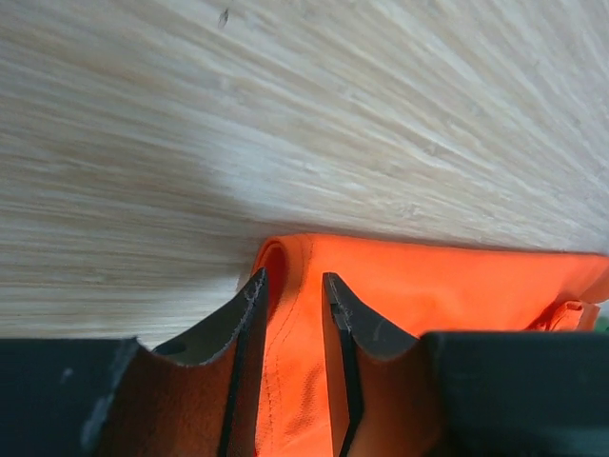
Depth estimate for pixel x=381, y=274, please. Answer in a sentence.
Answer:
The camera is separated from pixel x=381, y=274 by 20.2 centimeters.
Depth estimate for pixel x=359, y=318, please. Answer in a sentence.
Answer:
The camera is separated from pixel x=359, y=318 by 9.4 centimeters.
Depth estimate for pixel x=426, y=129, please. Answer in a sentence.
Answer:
The camera is separated from pixel x=426, y=129 by 18.2 centimeters.
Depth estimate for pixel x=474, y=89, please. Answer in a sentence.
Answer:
The camera is separated from pixel x=474, y=89 by 19.1 centimeters.
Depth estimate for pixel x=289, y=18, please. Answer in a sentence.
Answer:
The camera is separated from pixel x=289, y=18 by 12.2 centimeters.
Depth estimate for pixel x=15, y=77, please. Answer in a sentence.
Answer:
The camera is separated from pixel x=15, y=77 by 8.9 centimeters.
